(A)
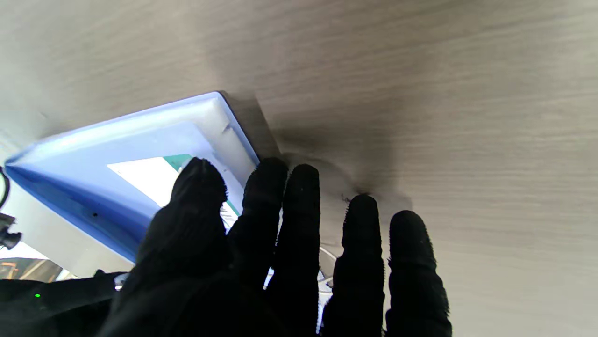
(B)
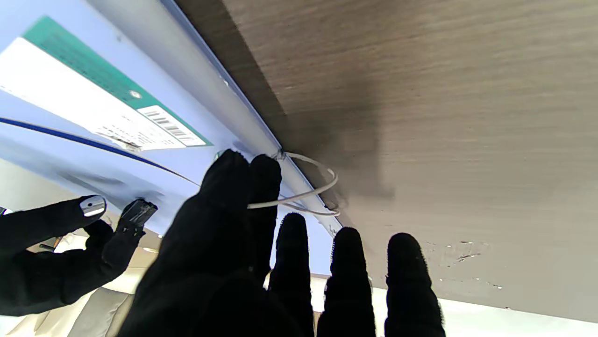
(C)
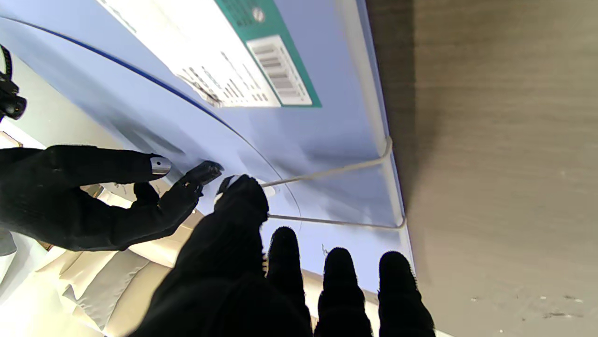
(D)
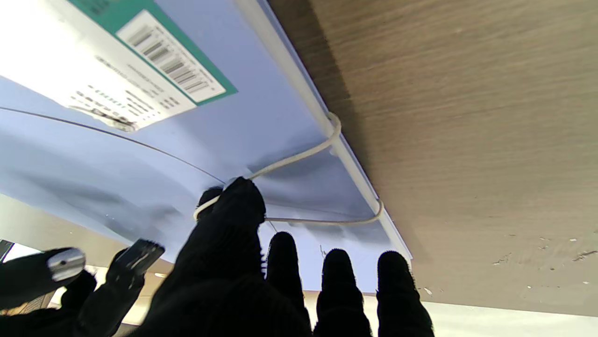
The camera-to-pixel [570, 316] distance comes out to 324 mm.
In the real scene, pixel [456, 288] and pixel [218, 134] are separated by 341 mm, point to point.
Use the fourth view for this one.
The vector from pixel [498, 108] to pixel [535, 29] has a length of 30 mm.
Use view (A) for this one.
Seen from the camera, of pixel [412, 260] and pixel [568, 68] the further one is pixel [412, 260].
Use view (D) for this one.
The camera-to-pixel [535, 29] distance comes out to 70 mm.
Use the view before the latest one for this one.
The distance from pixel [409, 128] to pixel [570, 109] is 51 mm.
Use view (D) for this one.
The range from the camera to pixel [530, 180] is 124 mm.
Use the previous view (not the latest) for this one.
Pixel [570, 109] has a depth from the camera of 82 mm.
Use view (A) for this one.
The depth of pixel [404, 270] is 108 mm.
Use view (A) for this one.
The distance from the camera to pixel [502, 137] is 102 mm.
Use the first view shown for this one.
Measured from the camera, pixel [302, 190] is 125 mm away.
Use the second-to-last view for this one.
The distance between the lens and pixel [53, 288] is 830 mm.
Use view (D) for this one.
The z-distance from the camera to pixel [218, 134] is 112 mm.
